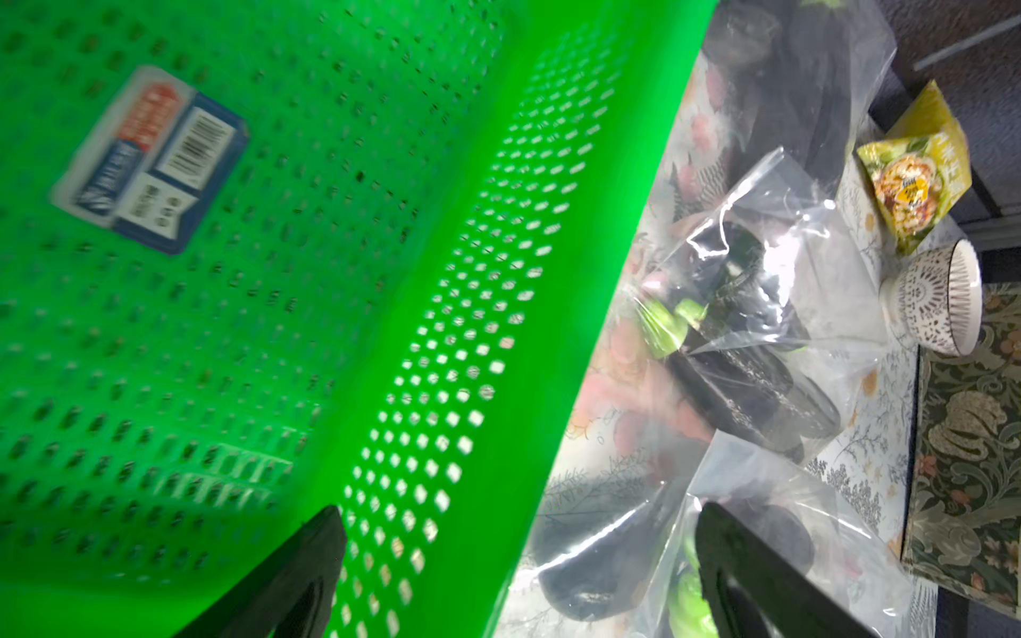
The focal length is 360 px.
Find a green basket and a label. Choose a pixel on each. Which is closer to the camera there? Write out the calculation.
Green basket: pixel (349, 357), depth ≈ 15.6 cm
Label: pixel (165, 144), depth ≈ 12.7 cm
Compare the depths: 12.7 < 15.6
Closer: label
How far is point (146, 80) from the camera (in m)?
0.125
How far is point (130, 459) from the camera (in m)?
0.124
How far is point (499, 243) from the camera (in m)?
0.135
